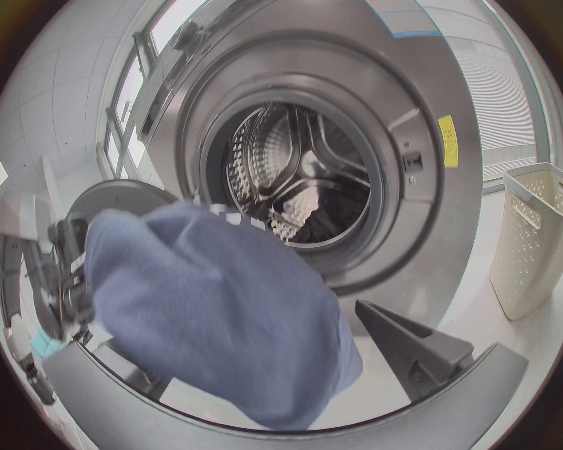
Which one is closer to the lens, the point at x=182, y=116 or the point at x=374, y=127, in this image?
That's the point at x=374, y=127.
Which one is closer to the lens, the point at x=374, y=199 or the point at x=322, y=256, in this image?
That's the point at x=374, y=199.
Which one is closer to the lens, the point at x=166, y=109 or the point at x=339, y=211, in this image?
That's the point at x=166, y=109.
